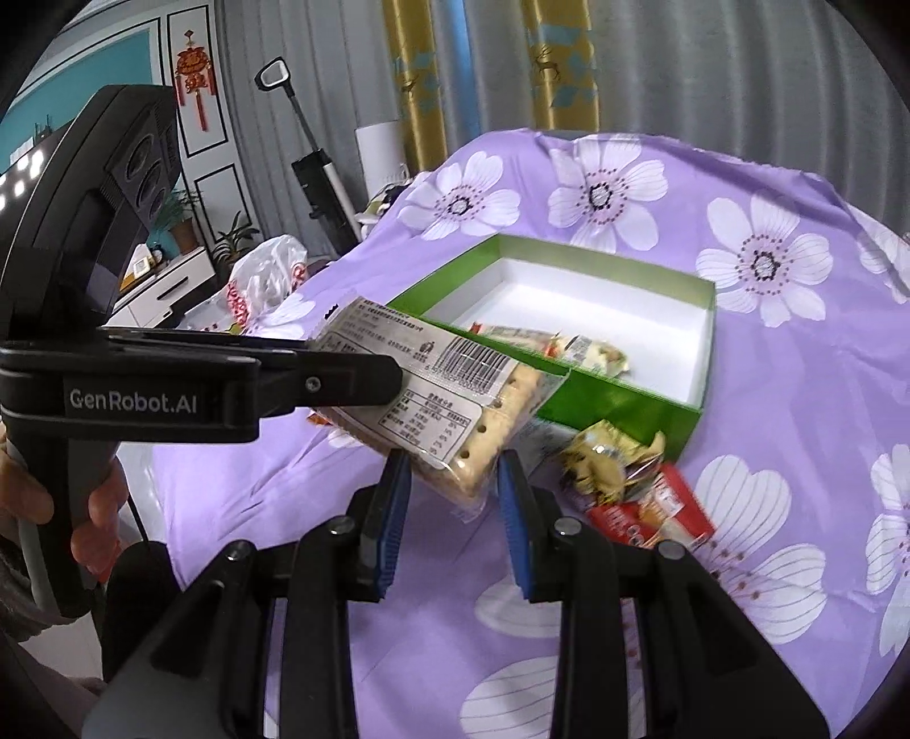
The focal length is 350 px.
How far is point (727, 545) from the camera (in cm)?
15.7
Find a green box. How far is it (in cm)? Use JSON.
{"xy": [655, 311], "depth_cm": 33.9}
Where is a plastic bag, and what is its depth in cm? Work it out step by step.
Position in the image: (466, 396)
Edge pixels: (380, 452), (454, 334)
Size in the image = √((454 − 380)² + (452 − 334)²) = 139 px
True size ≈ 5.2 cm
Depth = focal length × true size / size in the image = 350 × 5.2 / 139 = 13.1 cm
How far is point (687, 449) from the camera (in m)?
0.23
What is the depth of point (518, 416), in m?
0.12
